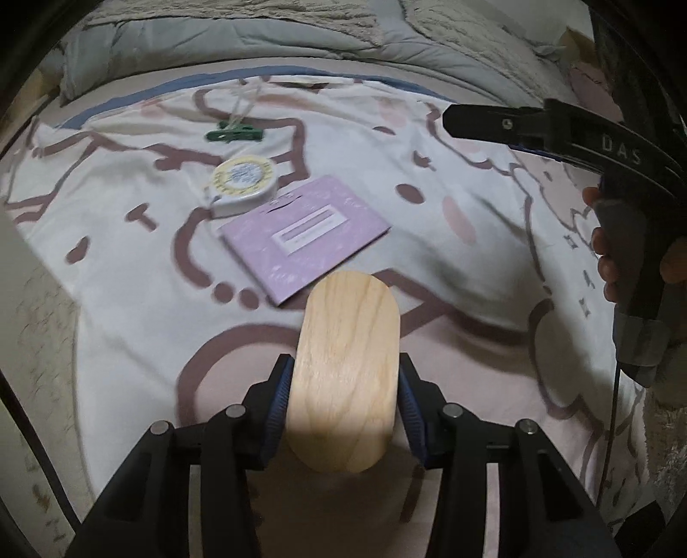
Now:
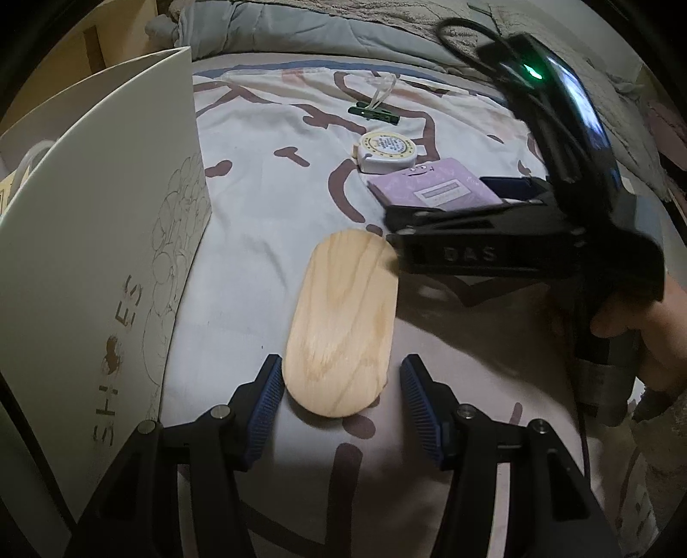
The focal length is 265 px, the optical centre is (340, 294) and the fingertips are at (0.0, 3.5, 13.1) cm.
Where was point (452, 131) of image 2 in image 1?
[327, 134]
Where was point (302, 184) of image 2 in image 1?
[147, 255]
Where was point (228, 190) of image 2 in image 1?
[87, 277]
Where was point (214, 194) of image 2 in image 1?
[76, 285]
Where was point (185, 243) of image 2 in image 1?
[56, 361]
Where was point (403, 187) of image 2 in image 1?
[258, 232]
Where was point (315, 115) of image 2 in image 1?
[169, 154]
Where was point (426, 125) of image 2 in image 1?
[295, 134]
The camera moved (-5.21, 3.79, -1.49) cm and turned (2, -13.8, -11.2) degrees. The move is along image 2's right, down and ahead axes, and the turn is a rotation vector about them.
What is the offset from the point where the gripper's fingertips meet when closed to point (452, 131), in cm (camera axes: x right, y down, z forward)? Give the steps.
Match in image 1: (327, 134)
Lens distortion: too large to triangulate
Depth by eye ≈ 22.1 cm
Right of the camera ≈ 11.7 cm
Down from the camera ≈ -17.0 cm
Offset = (right, down, depth) - fingertips = (11.7, -17.0, 22.1) - (0.0, 3.5, 13.1) = (11.7, -20.5, 9.0) cm
If I closed now, would that point be between the fingertips? no
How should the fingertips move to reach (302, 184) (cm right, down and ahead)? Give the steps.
Match in image 1: (147, 255)
Lens distortion: too large to triangulate
Depth by eye ≈ 17.4 cm
Right of the camera ≈ -2.7 cm
Down from the camera ≈ -7.7 cm
Offset = (right, down, depth) - fingertips = (-2.7, -7.7, 17.4) - (0.0, 3.5, 13.1) = (-2.7, -11.2, 4.3) cm
If I closed now, would that point be between the fingertips? no
